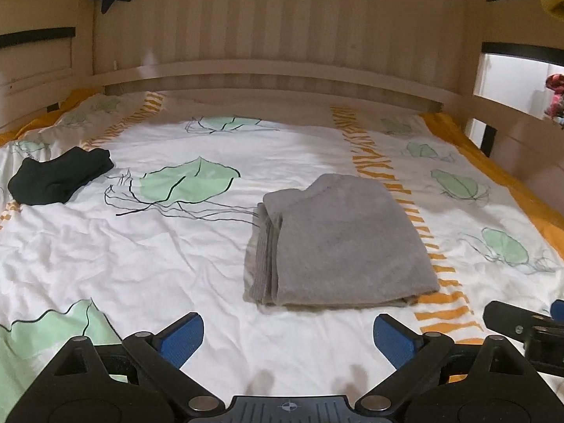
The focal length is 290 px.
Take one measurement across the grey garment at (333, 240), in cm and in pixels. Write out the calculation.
True size ≈ 22.9 cm
Endpoints: (248, 242), (421, 239)
Apparent size = √((421 − 248)² + (242 − 239)²) = 173 px
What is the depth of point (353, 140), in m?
0.817
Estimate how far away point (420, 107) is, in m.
1.125
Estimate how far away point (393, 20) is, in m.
0.914
